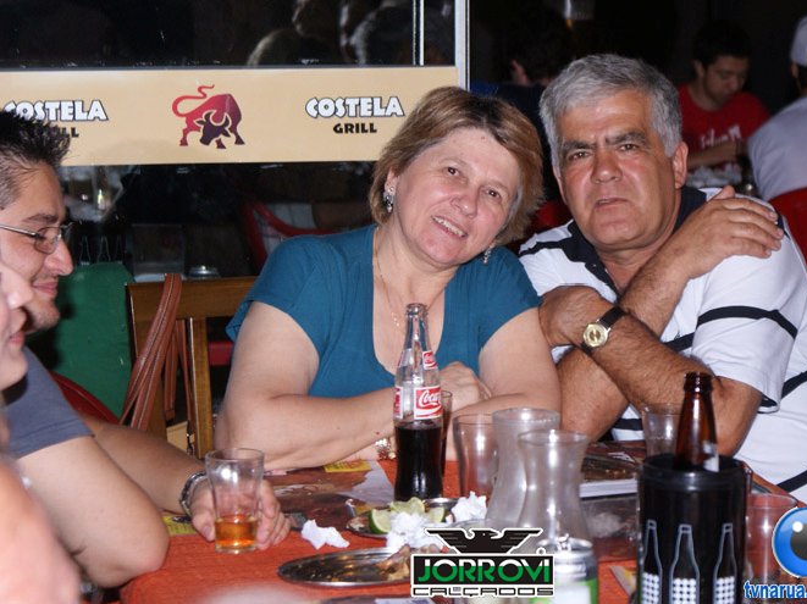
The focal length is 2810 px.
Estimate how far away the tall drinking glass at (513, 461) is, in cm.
334.1
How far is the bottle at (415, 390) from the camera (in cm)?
343.0
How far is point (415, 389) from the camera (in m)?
3.401
